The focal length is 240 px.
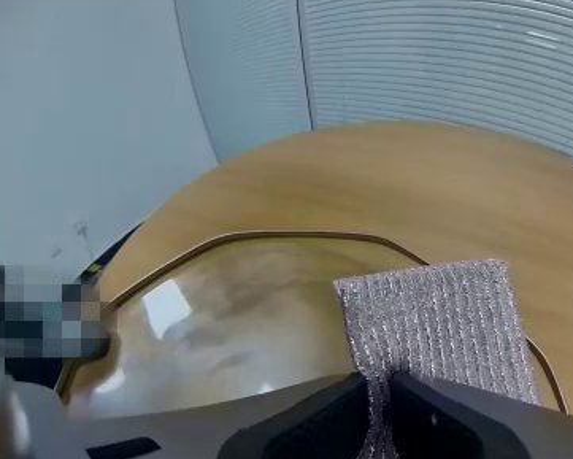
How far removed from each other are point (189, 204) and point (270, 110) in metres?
0.920

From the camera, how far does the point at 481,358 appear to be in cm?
7.6

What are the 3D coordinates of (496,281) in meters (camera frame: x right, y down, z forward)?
(0.104, 0.025, 0.088)

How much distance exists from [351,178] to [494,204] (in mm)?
220

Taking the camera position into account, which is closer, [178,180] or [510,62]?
[510,62]

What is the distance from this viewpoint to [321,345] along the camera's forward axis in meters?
0.176

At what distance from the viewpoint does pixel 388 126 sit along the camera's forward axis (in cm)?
55.8

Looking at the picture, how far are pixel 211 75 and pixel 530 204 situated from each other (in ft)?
5.500

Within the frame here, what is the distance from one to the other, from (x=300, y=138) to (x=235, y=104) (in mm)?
1000

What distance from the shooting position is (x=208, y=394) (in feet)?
0.570

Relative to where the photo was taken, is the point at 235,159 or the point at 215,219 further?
the point at 235,159

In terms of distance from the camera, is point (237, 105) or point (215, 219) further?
point (237, 105)

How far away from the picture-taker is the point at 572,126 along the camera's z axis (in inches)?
11.48

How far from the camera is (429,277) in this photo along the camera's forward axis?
0.332 feet

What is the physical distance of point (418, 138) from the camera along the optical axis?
0.461 metres

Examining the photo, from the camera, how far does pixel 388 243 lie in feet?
0.790

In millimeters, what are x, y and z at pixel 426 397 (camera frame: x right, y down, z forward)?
(43, 58, 59)

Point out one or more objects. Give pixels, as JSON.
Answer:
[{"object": "silvery mesh scrubbing cloth", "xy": [432, 323]}]
